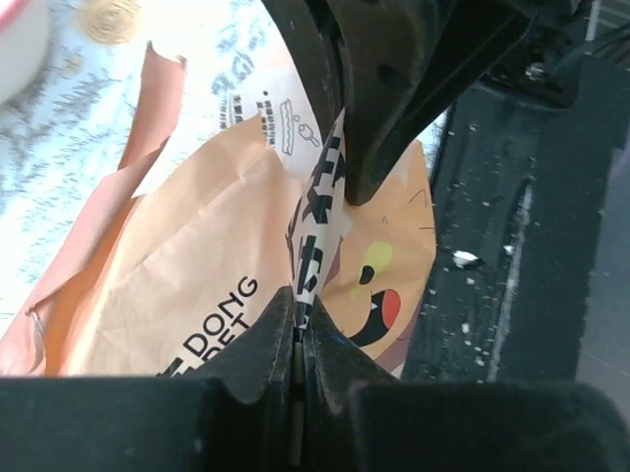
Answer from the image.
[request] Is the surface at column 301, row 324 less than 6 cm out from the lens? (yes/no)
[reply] no
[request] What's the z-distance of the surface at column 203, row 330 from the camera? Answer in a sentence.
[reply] The camera is separated from the surface at column 203, row 330 by 13.3 cm.
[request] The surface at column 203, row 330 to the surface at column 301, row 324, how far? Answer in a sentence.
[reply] Measured in 3D, the distance from the surface at column 203, row 330 to the surface at column 301, row 324 is 3.8 cm.
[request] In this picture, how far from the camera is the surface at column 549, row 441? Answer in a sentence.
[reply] In this image, the depth of the surface at column 549, row 441 is roughly 3.1 cm.
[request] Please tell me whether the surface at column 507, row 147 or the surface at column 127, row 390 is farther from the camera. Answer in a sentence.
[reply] In this photo, of the surface at column 507, row 147 and the surface at column 127, row 390, the more distant one is the surface at column 507, row 147.
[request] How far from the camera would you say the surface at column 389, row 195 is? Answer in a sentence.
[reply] The distance between the lens and the surface at column 389, row 195 is 17.7 cm.
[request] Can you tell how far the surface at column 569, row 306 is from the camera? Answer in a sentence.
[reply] The camera depth at the surface at column 569, row 306 is 29.7 cm.
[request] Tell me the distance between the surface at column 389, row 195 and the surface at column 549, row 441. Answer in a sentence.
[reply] Measured in 3D, the distance from the surface at column 389, row 195 to the surface at column 549, row 441 is 15.0 cm.
